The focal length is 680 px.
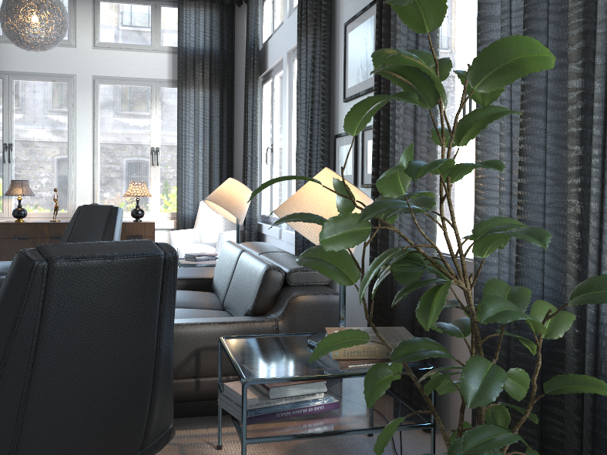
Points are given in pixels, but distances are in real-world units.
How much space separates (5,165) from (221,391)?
532 cm

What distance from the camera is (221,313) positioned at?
3316 millimetres

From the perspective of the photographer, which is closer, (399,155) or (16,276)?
(16,276)

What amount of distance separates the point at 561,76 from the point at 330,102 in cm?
249

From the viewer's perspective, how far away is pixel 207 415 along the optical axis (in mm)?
2841

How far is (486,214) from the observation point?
2176 mm

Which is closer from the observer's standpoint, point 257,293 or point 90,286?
point 90,286

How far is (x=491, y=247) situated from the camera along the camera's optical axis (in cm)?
139

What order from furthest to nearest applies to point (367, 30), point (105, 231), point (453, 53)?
point (105, 231) → point (367, 30) → point (453, 53)

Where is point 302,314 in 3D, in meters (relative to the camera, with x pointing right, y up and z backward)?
(0.00, -0.34, -2.69)

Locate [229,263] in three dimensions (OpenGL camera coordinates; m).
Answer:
(-0.41, -0.20, -3.78)

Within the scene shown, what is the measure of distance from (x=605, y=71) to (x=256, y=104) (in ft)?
16.9

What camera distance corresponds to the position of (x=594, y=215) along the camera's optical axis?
1.60 meters

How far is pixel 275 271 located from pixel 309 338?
547mm

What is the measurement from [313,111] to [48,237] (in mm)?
3390

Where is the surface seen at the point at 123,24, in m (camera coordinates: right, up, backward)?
(-1.86, 2.10, -7.05)

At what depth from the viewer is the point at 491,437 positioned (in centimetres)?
127

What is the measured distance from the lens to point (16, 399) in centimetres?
153

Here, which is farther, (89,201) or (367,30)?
(89,201)

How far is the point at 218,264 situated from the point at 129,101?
357cm

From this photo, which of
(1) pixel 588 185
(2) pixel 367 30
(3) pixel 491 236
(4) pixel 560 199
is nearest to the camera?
(3) pixel 491 236

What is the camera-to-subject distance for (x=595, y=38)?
65.7 inches

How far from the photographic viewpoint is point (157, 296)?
1663 mm
